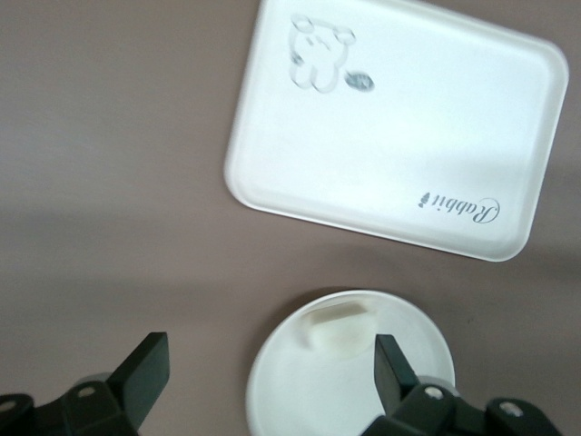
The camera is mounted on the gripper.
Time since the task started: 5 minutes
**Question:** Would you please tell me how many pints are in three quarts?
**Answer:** There are six pints in three quarts.

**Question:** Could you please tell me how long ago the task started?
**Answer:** The task started 5 minutes ago.

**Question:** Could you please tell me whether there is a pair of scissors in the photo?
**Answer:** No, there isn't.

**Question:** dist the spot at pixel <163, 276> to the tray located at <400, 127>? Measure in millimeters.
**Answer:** It's about 263mm.

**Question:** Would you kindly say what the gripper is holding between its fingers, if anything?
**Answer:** Nothing between its fingers.

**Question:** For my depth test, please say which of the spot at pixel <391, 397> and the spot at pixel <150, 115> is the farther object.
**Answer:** The spot at pixel <150, 115> lies farther out.

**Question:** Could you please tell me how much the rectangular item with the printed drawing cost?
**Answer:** I'm sorry, but I can't tell its price from the photo.

